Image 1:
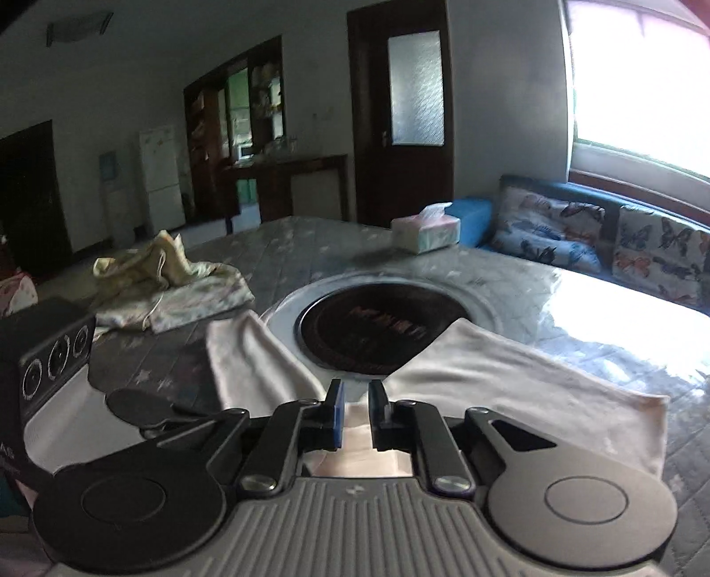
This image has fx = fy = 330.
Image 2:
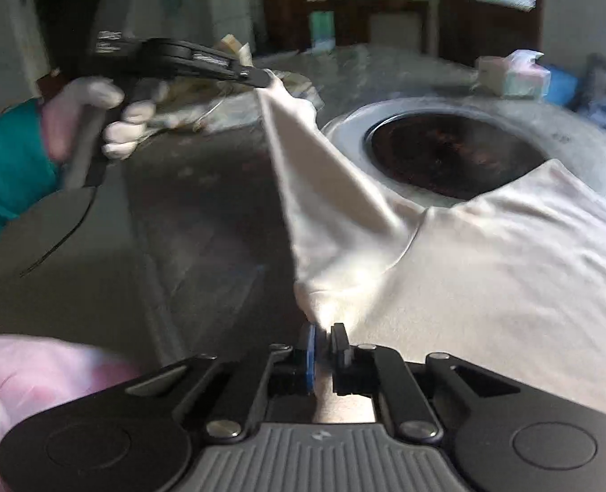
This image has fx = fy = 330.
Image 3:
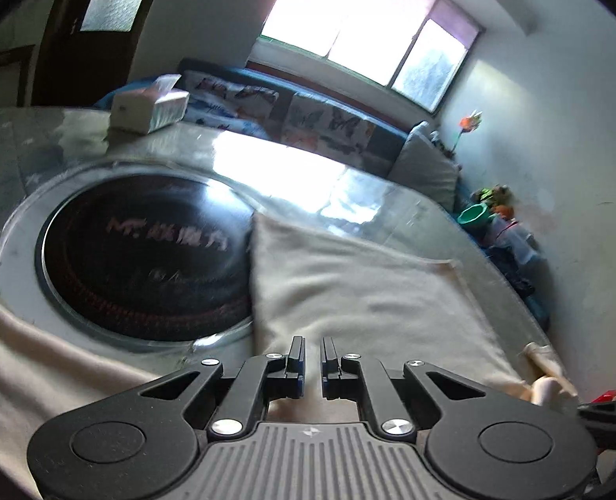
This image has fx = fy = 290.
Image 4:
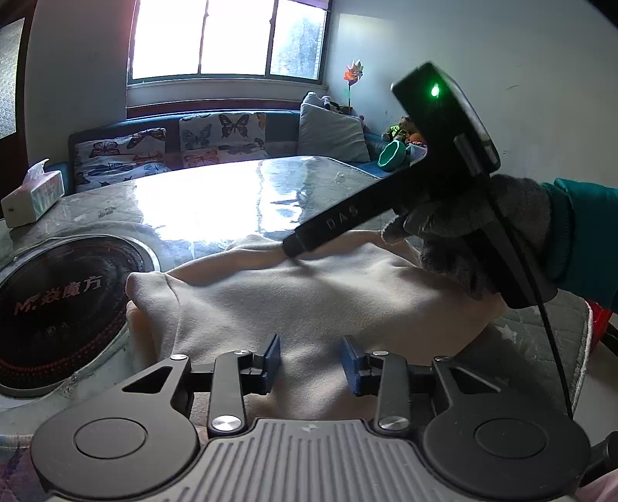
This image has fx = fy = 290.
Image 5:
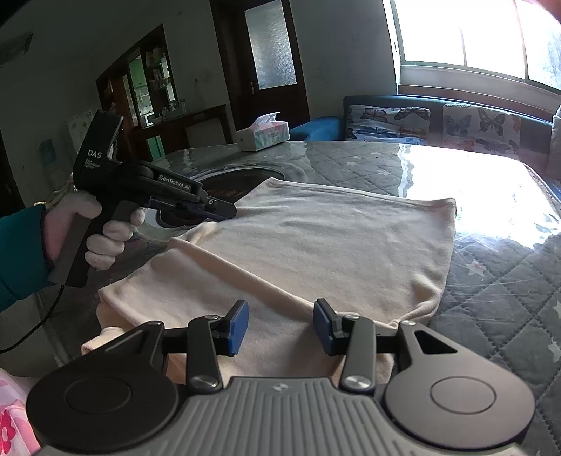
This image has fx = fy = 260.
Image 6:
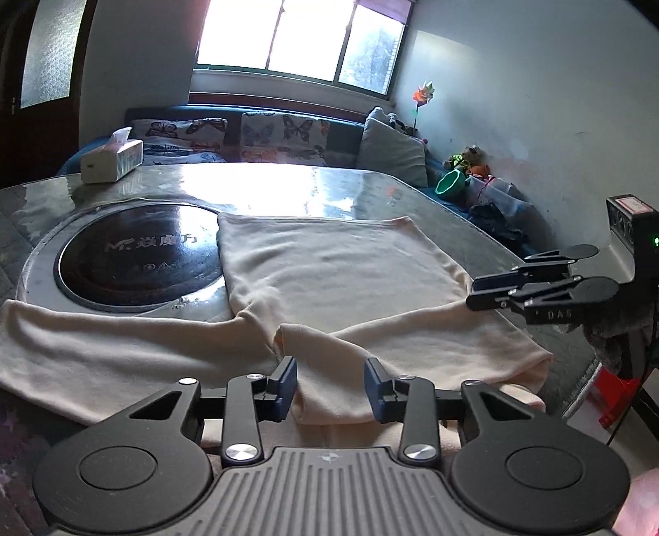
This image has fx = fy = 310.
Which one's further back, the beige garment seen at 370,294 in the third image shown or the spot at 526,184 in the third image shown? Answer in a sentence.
For the beige garment seen at 370,294 in the third image shown versus the spot at 526,184 in the third image shown, the deeper object is the spot at 526,184 in the third image shown.
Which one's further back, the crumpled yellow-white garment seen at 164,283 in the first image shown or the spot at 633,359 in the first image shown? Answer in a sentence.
Between the crumpled yellow-white garment seen at 164,283 in the first image shown and the spot at 633,359 in the first image shown, the one lying at greater depth is the crumpled yellow-white garment seen at 164,283 in the first image shown.
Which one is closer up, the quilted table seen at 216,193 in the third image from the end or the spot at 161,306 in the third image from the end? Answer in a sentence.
When the quilted table seen at 216,193 in the third image from the end and the spot at 161,306 in the third image from the end are compared by distance to the camera, the closer is the spot at 161,306 in the third image from the end.
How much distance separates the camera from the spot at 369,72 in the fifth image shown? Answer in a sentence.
The distance between the lens and the spot at 369,72 in the fifth image shown is 5.4 feet.
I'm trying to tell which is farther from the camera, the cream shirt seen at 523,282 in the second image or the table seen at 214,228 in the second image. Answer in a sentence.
Of the cream shirt seen at 523,282 in the second image and the table seen at 214,228 in the second image, the camera is farther from the table.
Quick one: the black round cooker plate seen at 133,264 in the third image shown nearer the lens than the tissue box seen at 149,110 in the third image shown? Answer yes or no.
Yes.
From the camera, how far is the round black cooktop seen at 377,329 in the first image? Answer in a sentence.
From the lens, the round black cooktop seen at 377,329 in the first image is about 1.4 feet away.
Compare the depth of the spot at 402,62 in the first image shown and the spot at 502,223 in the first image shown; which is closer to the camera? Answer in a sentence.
Of the spot at 402,62 in the first image shown and the spot at 502,223 in the first image shown, the one in front from the camera's view is the spot at 502,223 in the first image shown.
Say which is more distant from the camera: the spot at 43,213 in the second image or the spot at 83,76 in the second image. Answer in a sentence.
Of the pair the spot at 43,213 in the second image and the spot at 83,76 in the second image, the one farther out is the spot at 43,213 in the second image.
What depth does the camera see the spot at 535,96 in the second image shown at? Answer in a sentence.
The camera depth at the spot at 535,96 in the second image shown is 1.5 feet.
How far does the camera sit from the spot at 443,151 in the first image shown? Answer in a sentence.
Seen from the camera, the spot at 443,151 in the first image shown lies at a depth of 6.7 feet.
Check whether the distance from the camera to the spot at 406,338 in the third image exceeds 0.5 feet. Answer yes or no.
Yes.
